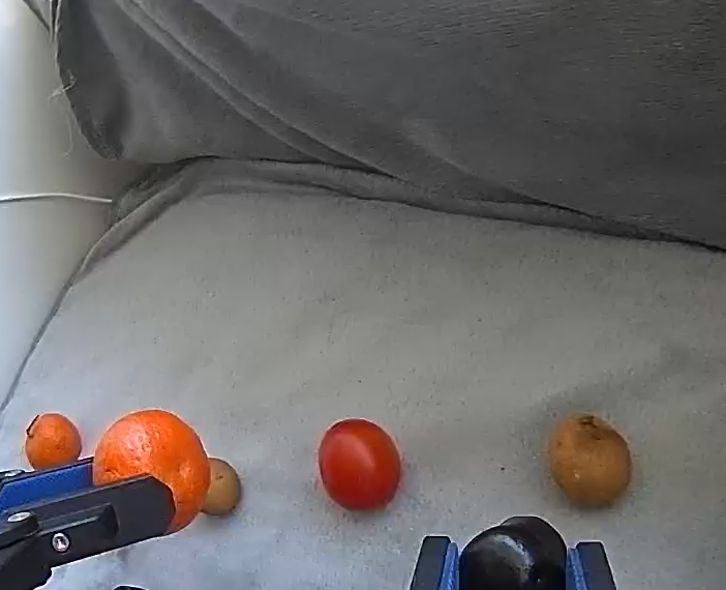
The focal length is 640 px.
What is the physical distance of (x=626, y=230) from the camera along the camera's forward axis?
10.09 inches

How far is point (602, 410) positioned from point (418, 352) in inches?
3.34

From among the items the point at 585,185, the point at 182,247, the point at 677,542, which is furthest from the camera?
the point at 182,247

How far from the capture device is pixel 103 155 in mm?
434

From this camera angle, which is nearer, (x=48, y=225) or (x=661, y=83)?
(x=661, y=83)

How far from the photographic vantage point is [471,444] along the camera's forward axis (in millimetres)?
229

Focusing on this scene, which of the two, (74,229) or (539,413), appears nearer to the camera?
(539,413)

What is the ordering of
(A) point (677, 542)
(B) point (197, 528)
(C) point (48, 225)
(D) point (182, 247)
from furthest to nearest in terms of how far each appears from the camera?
(C) point (48, 225) → (D) point (182, 247) → (B) point (197, 528) → (A) point (677, 542)

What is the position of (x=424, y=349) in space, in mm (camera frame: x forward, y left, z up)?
(267, -26, -23)

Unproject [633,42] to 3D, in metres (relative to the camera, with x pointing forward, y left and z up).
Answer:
(0.166, -0.075, 0.077)

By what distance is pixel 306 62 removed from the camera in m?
0.278

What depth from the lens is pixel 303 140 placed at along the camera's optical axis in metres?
0.356

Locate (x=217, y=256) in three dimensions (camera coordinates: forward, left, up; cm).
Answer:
(38.7, 9.0, 2.5)

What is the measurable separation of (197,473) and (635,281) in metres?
0.178

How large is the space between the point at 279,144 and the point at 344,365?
0.525 ft

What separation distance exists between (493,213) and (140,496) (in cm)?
20.7

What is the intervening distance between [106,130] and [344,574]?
13.61 inches

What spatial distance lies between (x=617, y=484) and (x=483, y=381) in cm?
7.5

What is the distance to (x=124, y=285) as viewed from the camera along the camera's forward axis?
16.82 inches

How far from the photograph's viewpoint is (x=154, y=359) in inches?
14.18

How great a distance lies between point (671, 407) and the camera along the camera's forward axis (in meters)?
0.199

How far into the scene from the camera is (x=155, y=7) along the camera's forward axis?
0.993 ft

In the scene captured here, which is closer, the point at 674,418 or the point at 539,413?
the point at 674,418
